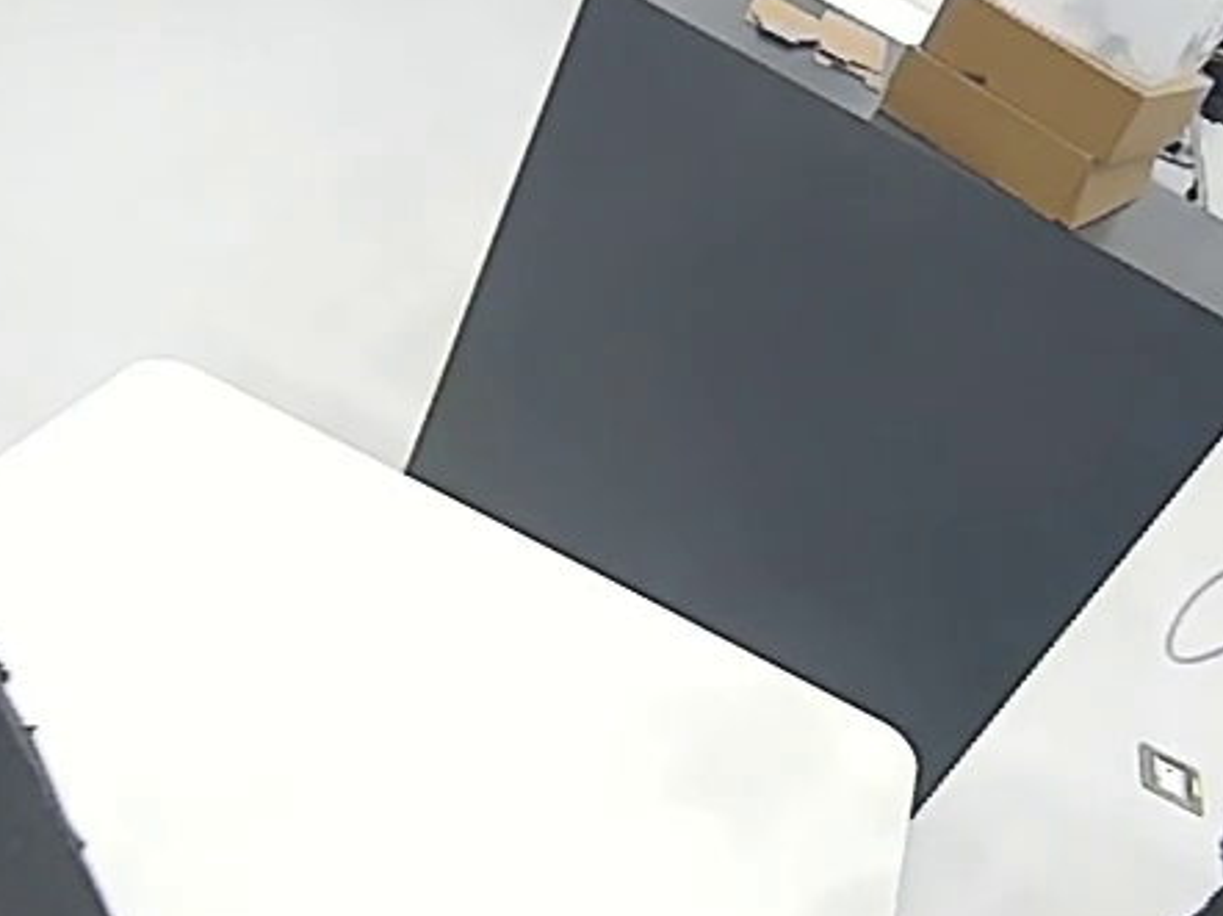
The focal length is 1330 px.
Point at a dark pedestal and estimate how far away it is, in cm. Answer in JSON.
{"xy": [770, 366], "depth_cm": 132.0}
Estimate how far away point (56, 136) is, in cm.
231.5
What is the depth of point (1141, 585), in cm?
269.1
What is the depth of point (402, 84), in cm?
303.3
